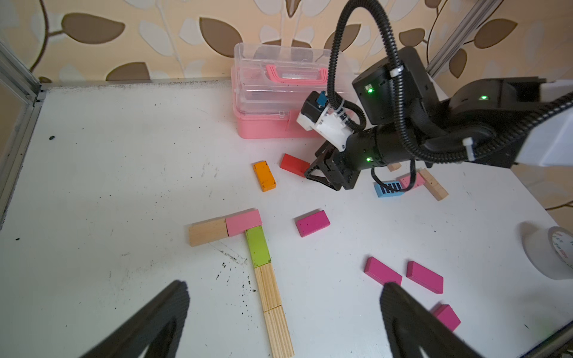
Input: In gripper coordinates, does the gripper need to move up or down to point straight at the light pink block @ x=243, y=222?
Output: Down
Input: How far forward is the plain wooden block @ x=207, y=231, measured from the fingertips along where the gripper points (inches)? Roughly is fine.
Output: 8 in
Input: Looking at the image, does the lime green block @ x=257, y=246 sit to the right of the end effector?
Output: No
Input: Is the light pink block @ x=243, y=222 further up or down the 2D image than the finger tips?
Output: Up
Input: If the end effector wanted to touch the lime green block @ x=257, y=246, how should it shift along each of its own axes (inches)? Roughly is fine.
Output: Left by 2 in, then down by 6 in, then forward by 7 in
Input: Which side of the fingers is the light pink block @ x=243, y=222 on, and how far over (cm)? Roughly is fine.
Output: Left by 7 cm
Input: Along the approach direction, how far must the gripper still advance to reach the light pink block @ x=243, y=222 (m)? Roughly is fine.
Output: 0.22 m
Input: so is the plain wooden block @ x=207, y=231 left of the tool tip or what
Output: Yes
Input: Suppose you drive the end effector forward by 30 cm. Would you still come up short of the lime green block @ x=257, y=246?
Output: No
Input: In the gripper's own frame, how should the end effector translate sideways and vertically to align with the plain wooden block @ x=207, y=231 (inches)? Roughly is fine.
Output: Left by 5 in, then down by 5 in
